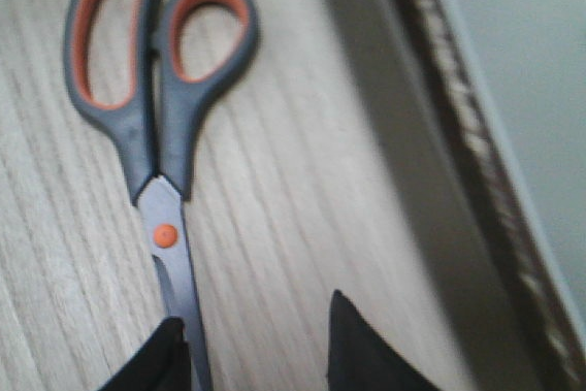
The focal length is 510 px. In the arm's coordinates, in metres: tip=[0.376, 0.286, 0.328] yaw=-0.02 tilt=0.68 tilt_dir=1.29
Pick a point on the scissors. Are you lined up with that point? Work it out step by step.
Scissors: at (156, 162)
Spot straight below the gripper: (219, 359)
Gap right in the image ≈ -0.028 m
Gap up in the image ≈ 0.076 m
Image right, in the arm's axes = (cos(yaw), sin(yaw)) = (cos(-0.02), sin(-0.02)) = (1.000, -0.020)
Image up, in the arm's axes = (-sin(yaw), cos(yaw)) = (0.020, 1.000)
Move = gap right × image right + gap up × image up = -0.028 × (1.000, -0.020) + 0.076 × (0.020, 1.000) = (-0.026, 0.077) m
Target = tip + move = (0.376, 0.286) + (-0.026, 0.077) = (0.350, 0.363) m
Length of the move = √((-0.026)² + 0.077²) = 0.081 m
Lined up (within 0.02 m)? 0.081 ≥ 0.02, so no
